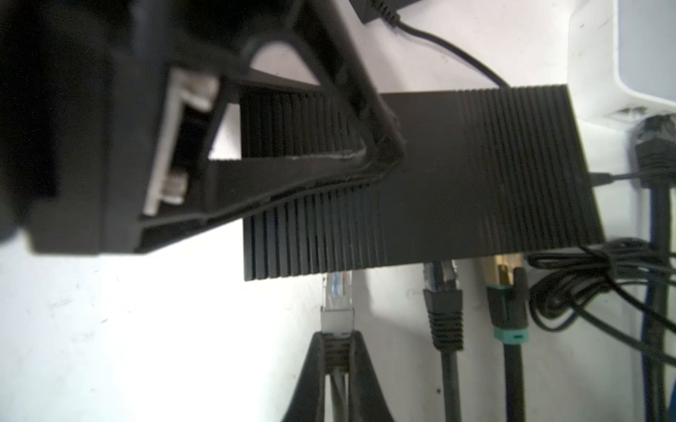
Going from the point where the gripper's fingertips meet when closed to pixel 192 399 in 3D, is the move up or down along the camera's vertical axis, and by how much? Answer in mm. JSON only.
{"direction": "down", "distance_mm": 25}

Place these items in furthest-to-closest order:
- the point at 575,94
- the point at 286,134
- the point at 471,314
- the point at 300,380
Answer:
the point at 575,94 → the point at 471,314 → the point at 286,134 → the point at 300,380

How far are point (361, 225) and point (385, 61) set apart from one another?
0.303ft

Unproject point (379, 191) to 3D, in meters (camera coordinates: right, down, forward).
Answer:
(0.017, -0.006, 0.092)

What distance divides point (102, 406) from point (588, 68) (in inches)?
10.93

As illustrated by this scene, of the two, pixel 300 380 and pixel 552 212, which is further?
pixel 552 212

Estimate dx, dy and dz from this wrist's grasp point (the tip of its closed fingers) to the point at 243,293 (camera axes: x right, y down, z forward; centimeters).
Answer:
(-4.1, -1.4, 1.3)

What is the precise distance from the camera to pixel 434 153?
97mm

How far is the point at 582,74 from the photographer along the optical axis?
131mm

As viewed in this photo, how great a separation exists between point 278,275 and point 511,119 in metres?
0.114

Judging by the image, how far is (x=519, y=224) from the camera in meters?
0.095

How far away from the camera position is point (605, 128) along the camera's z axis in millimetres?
133

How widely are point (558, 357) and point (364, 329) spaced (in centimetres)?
9.4

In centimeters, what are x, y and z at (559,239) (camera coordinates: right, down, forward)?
(8.9, 1.2, 9.4)

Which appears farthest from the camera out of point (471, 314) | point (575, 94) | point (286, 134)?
point (575, 94)

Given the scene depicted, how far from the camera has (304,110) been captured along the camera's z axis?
95mm

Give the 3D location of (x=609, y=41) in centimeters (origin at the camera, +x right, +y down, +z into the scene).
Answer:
(13.9, -7.9, 12.0)

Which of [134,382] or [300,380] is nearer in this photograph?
[300,380]

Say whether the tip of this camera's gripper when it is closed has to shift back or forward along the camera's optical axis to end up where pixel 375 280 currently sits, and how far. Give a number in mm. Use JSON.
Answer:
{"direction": "forward", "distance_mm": 18}

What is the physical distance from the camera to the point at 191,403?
99mm

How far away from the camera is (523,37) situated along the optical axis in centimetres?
13.9

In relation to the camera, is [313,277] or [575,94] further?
[575,94]

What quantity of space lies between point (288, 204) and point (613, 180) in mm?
173

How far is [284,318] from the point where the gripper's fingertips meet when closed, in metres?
0.026

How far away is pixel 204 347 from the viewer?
0.103 m

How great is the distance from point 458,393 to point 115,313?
0.480 feet

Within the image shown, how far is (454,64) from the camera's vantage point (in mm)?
133
